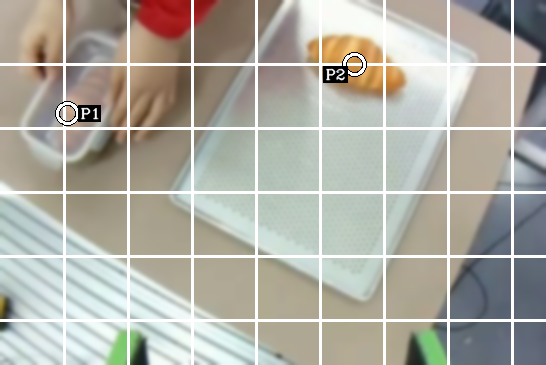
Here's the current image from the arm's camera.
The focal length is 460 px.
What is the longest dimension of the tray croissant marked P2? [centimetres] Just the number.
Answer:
13.4
